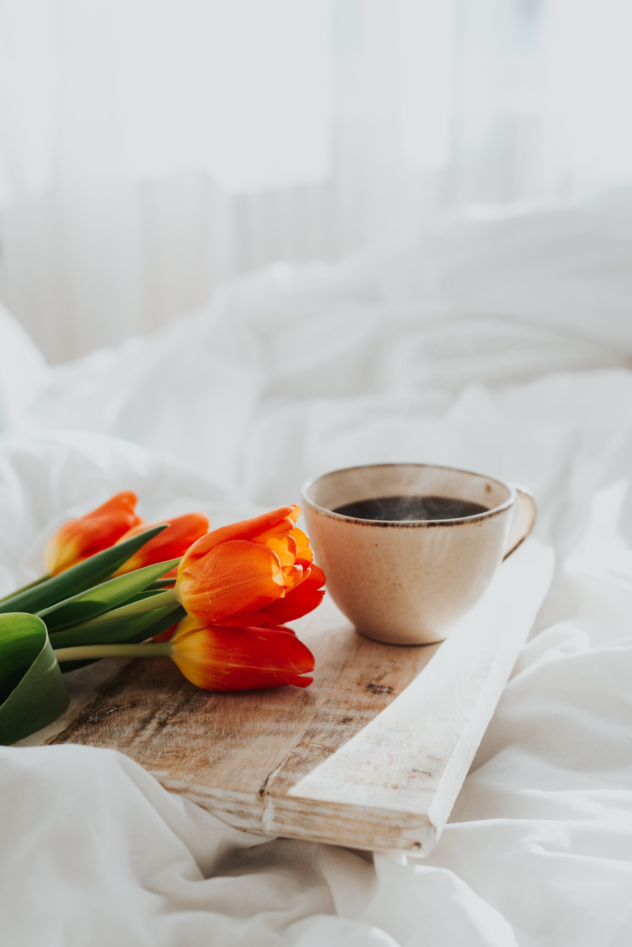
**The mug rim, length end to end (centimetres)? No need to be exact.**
Approx. 10 cm

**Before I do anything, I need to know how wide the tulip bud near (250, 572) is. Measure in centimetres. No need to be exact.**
Approx. 4 cm

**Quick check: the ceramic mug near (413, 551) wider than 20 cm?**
No

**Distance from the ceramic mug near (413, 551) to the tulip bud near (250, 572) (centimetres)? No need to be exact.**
Approx. 9 cm

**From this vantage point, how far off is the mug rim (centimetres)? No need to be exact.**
Approx. 48 cm

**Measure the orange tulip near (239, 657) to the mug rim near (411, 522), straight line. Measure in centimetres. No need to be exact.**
Approx. 10 cm

